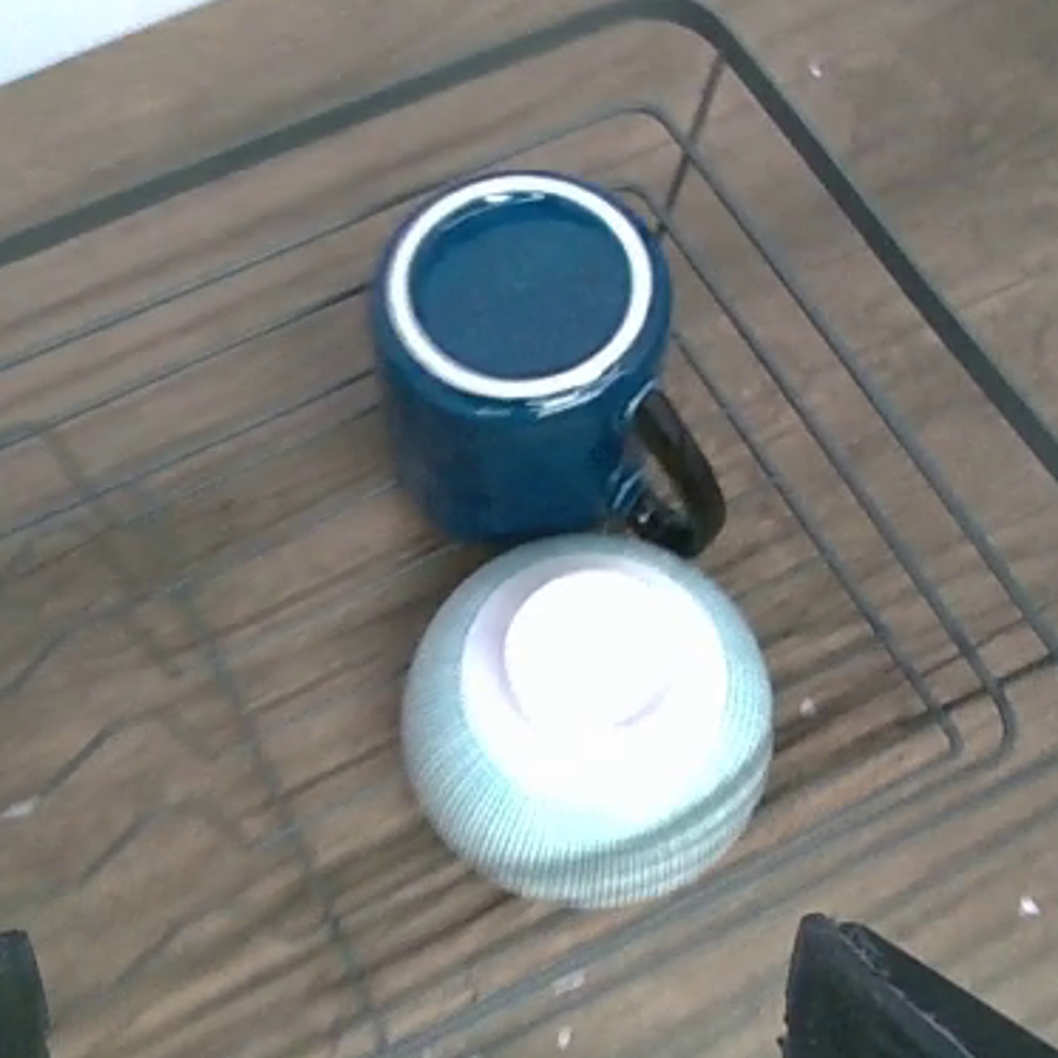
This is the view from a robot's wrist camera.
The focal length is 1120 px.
[request] How broad is the bowl located at (588, 704)?
[reply] 10.2 cm
[request] Not the pixel distance, the real one: how far is the bowl located at (588, 704) from the mug located at (520, 293)?
[reply] 11.1 cm
